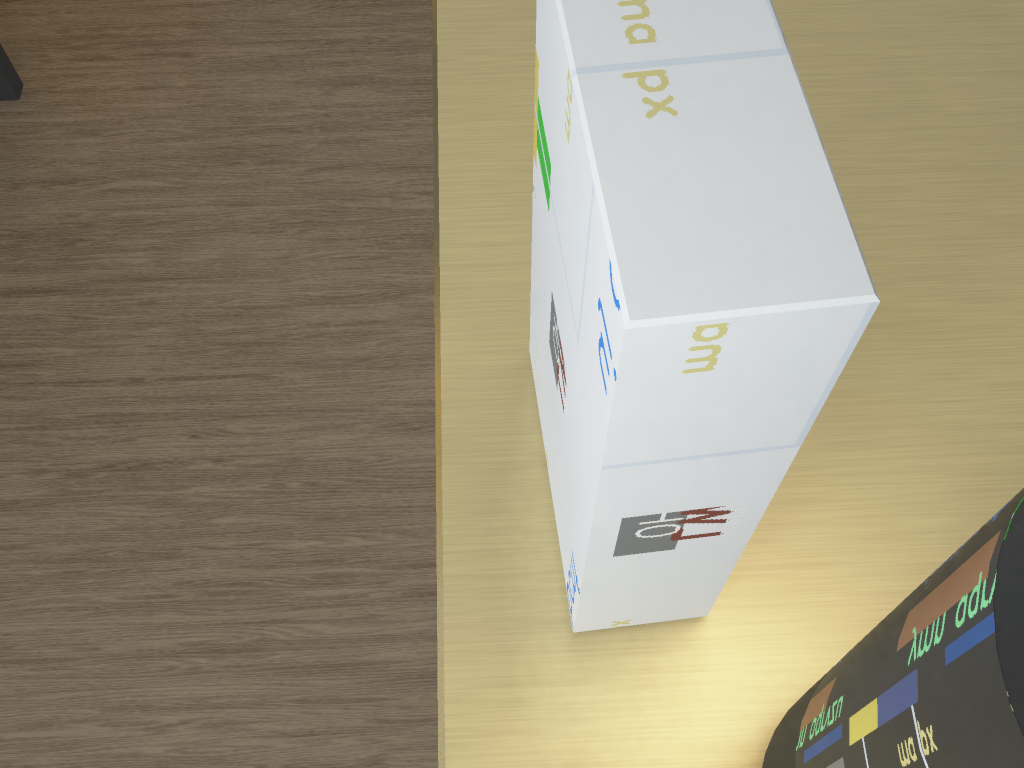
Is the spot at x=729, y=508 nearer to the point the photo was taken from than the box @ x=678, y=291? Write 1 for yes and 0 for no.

0

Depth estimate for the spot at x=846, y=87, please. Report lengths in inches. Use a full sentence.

The camera is separated from the spot at x=846, y=87 by 15.2 inches.

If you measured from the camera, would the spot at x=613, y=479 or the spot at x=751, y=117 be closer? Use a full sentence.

Comparing how far the spot at x=613, y=479 and the spot at x=751, y=117 are from the camera, the nearer is the spot at x=751, y=117.

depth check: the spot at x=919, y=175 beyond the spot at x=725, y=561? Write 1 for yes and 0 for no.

1

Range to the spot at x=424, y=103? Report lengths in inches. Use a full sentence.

The spot at x=424, y=103 lies at roughly 59.7 inches from the camera.

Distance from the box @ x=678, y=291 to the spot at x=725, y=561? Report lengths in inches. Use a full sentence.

The distance of the spot at x=725, y=561 from the box @ x=678, y=291 is about 4.5 inches.

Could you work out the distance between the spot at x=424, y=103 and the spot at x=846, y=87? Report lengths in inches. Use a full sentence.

As the crow flies, the spot at x=424, y=103 to the spot at x=846, y=87 is 47.2 inches.

